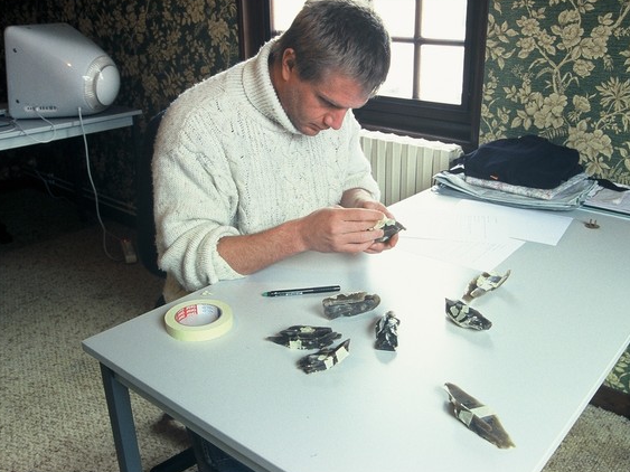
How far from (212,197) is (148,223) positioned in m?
0.30

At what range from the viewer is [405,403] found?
0.84 m

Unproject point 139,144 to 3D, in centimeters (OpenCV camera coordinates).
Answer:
(-89, -46, 311)

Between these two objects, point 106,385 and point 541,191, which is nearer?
point 106,385

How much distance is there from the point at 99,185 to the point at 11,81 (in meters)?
0.97

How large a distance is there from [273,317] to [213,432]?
30 centimetres

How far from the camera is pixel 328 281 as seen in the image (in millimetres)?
1212

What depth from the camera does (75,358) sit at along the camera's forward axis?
7.39ft

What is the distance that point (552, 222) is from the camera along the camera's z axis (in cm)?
150

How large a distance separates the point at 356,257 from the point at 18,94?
2114mm

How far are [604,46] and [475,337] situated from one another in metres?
1.07

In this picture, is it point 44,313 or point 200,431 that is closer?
point 200,431

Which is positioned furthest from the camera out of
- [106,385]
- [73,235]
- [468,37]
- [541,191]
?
[73,235]

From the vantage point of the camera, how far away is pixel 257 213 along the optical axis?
4.55ft

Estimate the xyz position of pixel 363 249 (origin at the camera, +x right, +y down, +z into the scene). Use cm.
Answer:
(9, 3, 120)

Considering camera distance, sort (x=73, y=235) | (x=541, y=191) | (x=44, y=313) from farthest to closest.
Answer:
(x=73, y=235) → (x=44, y=313) → (x=541, y=191)

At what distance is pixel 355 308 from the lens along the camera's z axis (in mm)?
1070

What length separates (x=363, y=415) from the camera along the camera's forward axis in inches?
32.2

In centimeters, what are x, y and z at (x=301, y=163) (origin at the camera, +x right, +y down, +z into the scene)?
(-3, -17, 144)

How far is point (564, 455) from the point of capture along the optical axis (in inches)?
68.4

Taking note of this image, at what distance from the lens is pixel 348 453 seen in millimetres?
751

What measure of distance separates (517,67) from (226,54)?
1310 millimetres

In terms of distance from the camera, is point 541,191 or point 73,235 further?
point 73,235
